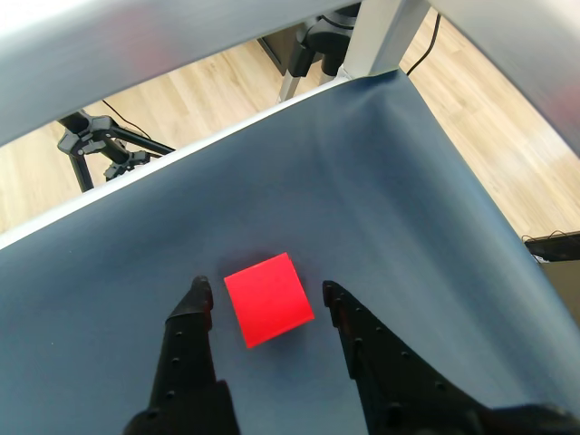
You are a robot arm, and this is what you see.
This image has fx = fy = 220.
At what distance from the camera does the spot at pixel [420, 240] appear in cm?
Around 17.3cm
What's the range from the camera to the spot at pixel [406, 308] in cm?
Around 16.1cm
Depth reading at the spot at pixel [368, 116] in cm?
Around 19.6cm
